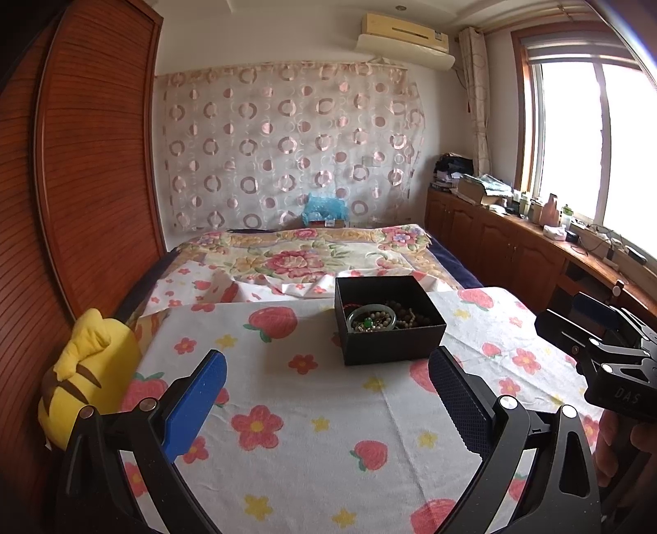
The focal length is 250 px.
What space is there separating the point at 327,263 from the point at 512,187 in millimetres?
1641

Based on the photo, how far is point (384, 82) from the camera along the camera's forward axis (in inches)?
63.33

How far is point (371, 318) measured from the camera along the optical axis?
34.4cm

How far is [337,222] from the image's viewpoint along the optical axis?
200.1 cm

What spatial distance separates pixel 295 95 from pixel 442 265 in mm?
1672

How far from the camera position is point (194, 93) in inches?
56.10

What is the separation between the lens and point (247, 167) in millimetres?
1839

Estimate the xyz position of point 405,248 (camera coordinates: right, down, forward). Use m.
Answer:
(0.426, -0.172, 1.347)

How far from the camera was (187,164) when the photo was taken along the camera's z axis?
1.714 metres

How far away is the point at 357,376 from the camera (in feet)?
0.942

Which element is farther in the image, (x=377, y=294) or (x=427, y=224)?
(x=427, y=224)

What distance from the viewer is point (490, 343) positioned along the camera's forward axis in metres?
0.324

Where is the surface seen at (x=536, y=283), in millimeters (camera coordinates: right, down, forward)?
(1174, 21, 1069)

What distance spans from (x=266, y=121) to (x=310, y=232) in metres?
1.078

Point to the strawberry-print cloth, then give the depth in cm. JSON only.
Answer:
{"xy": [312, 436], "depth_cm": 21.7}

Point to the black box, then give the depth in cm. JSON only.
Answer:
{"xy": [389, 345], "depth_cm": 28.8}

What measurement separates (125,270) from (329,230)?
1109 millimetres

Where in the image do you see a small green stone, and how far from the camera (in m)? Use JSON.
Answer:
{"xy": [368, 323], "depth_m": 0.336}

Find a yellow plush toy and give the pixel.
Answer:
(88, 369)

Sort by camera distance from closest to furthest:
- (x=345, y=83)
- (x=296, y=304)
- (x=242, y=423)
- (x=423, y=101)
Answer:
(x=242, y=423)
(x=296, y=304)
(x=345, y=83)
(x=423, y=101)

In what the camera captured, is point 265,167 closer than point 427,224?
Yes
